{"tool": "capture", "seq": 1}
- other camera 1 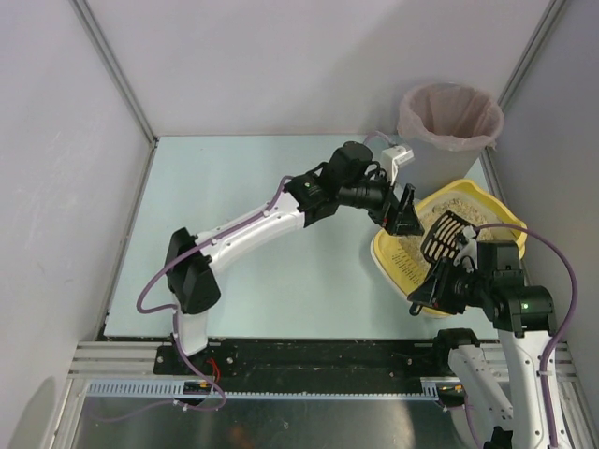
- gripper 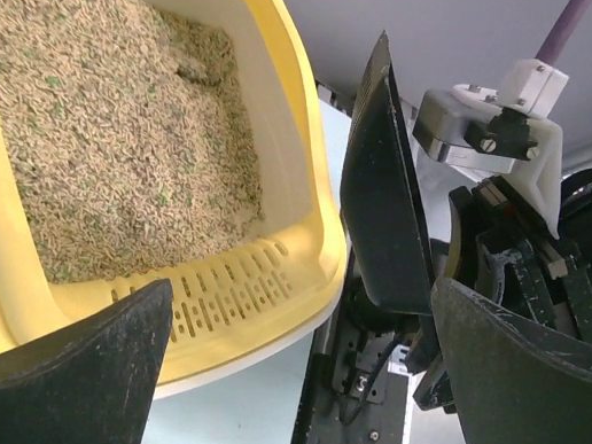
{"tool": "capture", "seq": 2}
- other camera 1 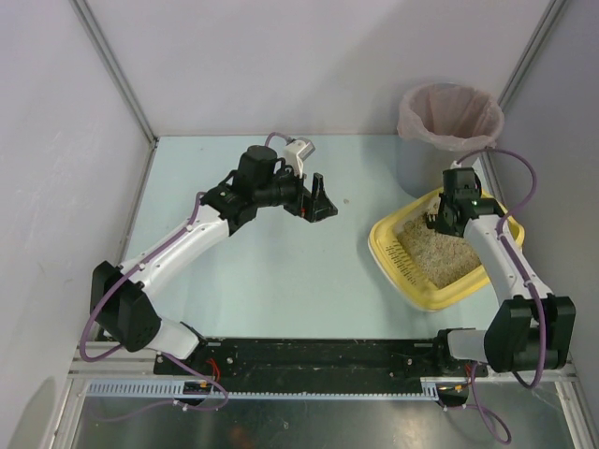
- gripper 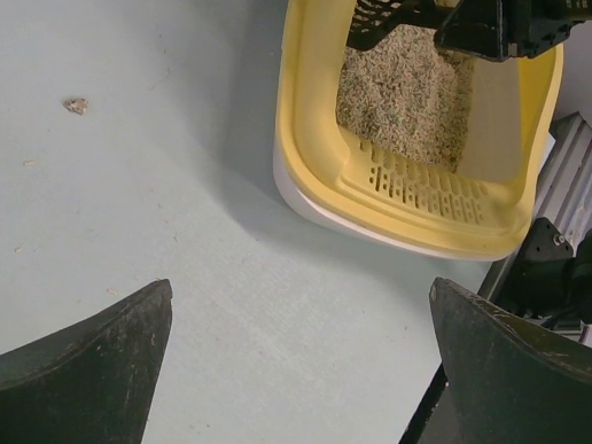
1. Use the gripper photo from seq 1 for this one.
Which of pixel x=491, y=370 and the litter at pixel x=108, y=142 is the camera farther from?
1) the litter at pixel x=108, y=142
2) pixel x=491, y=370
1) the litter at pixel x=108, y=142
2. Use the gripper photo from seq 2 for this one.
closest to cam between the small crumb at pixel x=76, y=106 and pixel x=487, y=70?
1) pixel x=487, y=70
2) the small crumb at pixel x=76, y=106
2) the small crumb at pixel x=76, y=106
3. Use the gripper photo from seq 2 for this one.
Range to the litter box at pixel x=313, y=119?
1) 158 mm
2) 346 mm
2) 346 mm
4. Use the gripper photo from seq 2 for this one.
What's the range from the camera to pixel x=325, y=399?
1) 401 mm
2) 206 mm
1) 401 mm
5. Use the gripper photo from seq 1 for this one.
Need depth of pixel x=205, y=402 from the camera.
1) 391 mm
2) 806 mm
1) 391 mm
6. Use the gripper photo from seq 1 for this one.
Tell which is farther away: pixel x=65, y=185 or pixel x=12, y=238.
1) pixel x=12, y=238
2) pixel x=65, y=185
2) pixel x=65, y=185
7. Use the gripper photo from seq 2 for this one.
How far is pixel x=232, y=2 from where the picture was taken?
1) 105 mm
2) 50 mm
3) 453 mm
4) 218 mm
3) 453 mm
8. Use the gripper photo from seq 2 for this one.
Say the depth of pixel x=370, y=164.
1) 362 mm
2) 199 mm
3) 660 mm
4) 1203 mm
1) 362 mm
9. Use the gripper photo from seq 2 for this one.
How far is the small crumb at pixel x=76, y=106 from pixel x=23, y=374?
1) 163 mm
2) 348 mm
2) 348 mm
